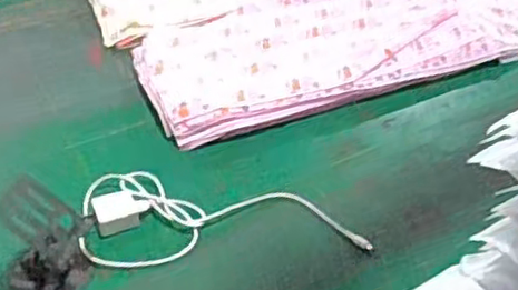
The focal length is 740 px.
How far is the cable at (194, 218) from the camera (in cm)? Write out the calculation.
Endpoints: (82, 255), (362, 236)
Real size ≈ 30.5 cm
Size in pixels = √((362 − 82)² + (255 − 236)²) = 281 px
Depth = focal length × real size / size in pixels = 740 × 30.5 / 281 = 80.3 cm
